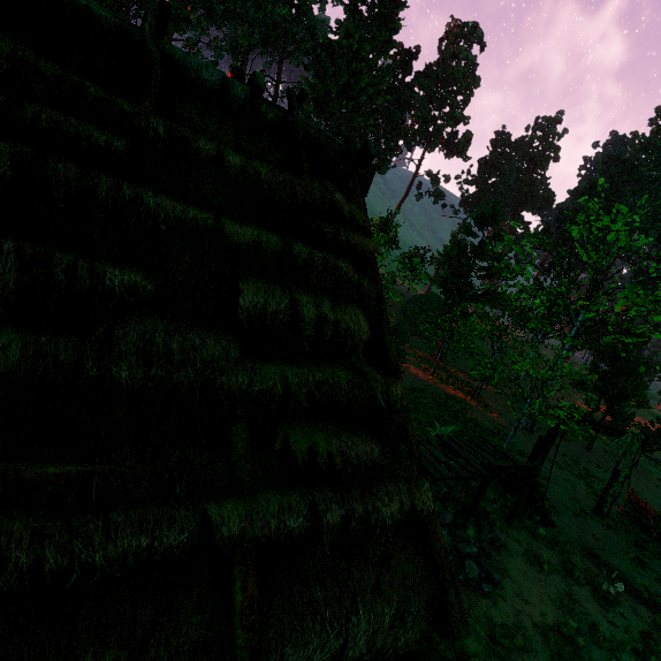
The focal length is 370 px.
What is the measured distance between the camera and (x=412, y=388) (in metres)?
22.1

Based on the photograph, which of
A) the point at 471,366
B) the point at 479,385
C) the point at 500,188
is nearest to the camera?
the point at 479,385

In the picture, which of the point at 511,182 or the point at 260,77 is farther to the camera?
the point at 511,182

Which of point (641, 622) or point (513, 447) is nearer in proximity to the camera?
point (641, 622)

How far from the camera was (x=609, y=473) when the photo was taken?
20992 mm

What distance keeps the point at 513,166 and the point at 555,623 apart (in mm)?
53672

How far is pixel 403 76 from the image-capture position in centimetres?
4191

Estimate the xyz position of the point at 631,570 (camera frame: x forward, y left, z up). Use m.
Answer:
(11.78, -9.52, -7.55)

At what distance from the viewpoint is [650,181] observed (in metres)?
43.8

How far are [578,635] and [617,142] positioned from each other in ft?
249

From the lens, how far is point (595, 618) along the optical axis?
8931mm

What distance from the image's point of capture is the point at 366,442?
141 inches

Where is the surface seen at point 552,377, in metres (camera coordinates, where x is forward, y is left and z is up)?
(12.82, -7.76, -1.61)

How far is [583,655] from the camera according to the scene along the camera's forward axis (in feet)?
25.3

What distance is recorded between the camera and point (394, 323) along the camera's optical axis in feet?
119

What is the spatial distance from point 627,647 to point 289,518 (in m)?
10.4

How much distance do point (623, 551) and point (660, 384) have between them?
90177 millimetres

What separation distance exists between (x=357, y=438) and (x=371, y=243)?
8.95 feet

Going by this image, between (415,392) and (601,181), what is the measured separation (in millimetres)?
16254

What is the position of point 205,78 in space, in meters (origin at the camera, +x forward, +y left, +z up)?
(4.39, 1.51, 3.07)

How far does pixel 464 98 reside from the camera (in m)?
40.4

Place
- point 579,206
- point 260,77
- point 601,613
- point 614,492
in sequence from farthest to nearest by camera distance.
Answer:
point 579,206, point 614,492, point 601,613, point 260,77

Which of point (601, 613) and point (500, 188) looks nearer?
point (601, 613)
